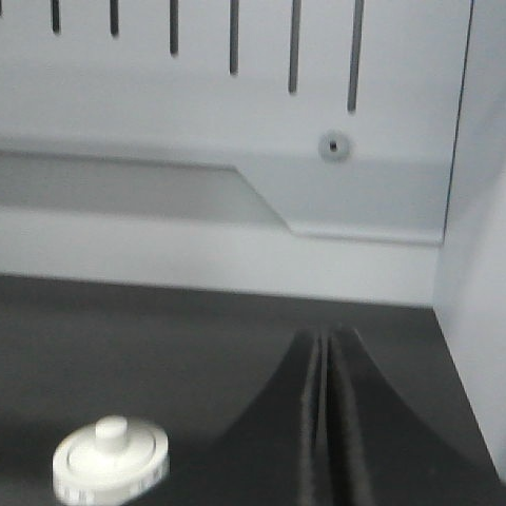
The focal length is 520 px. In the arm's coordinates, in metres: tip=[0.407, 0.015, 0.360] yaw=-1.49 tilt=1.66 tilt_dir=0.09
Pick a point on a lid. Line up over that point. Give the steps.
Lid: at (110, 460)
Where the gripper would land: below the picture
Error right in the picture ≈ -0.143 m
Error up in the picture ≈ 0.222 m
Picture right, in the arm's axes = (cos(yaw), sin(yaw)) = (cos(-1.49), sin(-1.49)) = (0.081, -0.997)
Picture up, in the arm's axes = (-sin(yaw), cos(yaw)) = (0.997, 0.081)
Move = error right × picture right + error up × picture up = -0.143 × (0.081, -0.997) + 0.222 × (0.997, 0.081) = (0.210, 0.161) m
Goal = tip + move = (0.407, 0.015) + (0.210, 0.161) = (0.617, 0.176) m
Length of the move = √(0.210² + 0.161²) = 0.265 m
Lined up already (within 0.02 m)? 0.265 ≥ 0.02, so no
